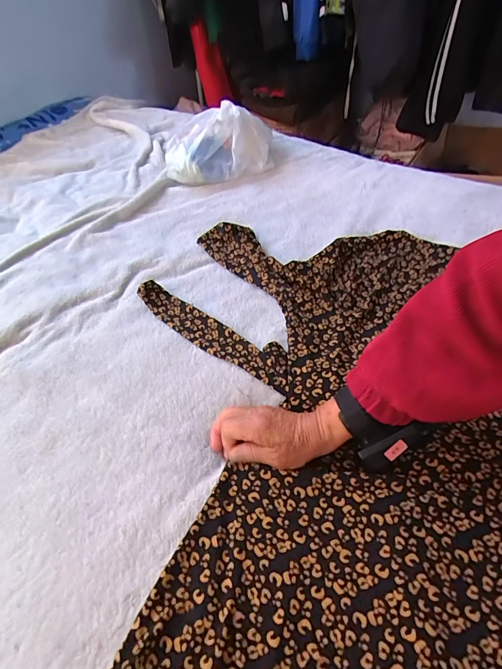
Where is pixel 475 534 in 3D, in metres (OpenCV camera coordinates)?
(0.215, 0.192, 0.356)

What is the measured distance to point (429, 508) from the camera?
372mm

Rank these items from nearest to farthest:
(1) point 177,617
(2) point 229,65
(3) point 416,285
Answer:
(1) point 177,617 < (3) point 416,285 < (2) point 229,65

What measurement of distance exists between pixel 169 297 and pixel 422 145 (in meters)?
1.199

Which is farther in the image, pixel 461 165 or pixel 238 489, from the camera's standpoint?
pixel 461 165

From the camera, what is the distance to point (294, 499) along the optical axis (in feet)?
1.293

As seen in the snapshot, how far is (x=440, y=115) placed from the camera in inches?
41.41

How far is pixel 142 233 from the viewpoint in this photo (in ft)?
2.379

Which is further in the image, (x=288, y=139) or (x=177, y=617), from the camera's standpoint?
(x=288, y=139)

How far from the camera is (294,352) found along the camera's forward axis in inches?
19.87

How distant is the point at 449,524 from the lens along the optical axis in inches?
14.32

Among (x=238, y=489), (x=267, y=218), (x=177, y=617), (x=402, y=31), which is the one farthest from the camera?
(x=402, y=31)

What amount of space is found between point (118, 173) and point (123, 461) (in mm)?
696

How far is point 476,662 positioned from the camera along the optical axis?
0.299 meters

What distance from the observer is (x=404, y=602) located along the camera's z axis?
32.3 centimetres

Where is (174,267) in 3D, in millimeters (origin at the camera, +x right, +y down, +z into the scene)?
(-133, -118, 649)

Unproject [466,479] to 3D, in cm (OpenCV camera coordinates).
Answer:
(22.7, 15.2, 39.0)

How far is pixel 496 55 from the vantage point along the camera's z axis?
3.081ft

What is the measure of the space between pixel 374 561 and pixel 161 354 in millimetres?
355

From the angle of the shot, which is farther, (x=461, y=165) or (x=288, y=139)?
(x=461, y=165)

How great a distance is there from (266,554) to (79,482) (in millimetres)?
222

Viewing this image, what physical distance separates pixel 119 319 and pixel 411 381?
0.428 metres

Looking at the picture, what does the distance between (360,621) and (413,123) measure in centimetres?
120.2
